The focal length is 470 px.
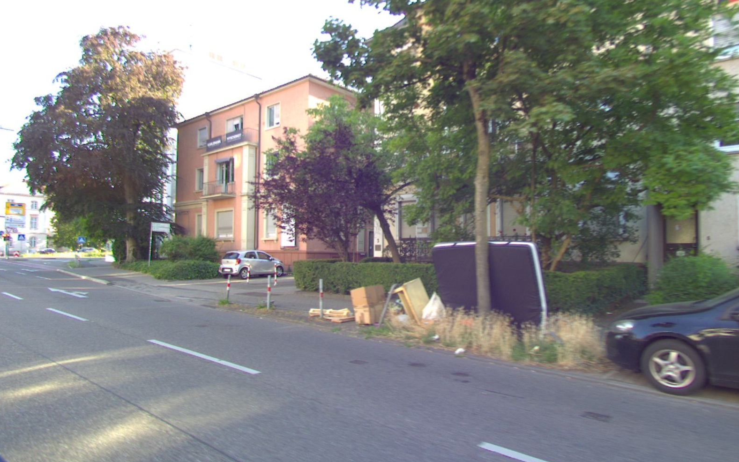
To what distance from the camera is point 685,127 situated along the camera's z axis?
33.2ft

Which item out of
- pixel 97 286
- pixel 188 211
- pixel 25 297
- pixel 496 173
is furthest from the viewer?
pixel 188 211

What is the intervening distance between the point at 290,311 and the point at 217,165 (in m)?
22.5

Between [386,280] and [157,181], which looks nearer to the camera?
[386,280]

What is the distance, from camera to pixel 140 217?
111 feet

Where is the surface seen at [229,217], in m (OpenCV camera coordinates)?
(-9.49, -0.91, 31.72)

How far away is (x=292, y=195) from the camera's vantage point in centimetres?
1457

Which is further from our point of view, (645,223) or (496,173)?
(645,223)

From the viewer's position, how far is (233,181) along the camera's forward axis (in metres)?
32.9

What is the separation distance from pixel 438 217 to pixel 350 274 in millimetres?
3274

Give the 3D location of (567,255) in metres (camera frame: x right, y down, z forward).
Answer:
(4.69, 0.56, 11.07)

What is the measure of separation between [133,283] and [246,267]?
5383 millimetres

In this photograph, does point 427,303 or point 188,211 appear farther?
point 188,211

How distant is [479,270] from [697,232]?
36.5 feet

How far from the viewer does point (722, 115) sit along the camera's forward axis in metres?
8.22

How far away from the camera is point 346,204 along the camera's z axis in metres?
13.9

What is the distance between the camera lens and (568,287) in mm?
10122

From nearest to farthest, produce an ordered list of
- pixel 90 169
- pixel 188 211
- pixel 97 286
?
pixel 97 286 < pixel 90 169 < pixel 188 211

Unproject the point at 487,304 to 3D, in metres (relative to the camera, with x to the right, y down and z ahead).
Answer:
(2.01, 1.21, 7.96)

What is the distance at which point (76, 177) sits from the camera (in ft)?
98.1

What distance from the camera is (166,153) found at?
39433 mm

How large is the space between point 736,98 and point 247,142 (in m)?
28.0

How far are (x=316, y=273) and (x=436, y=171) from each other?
20.9ft
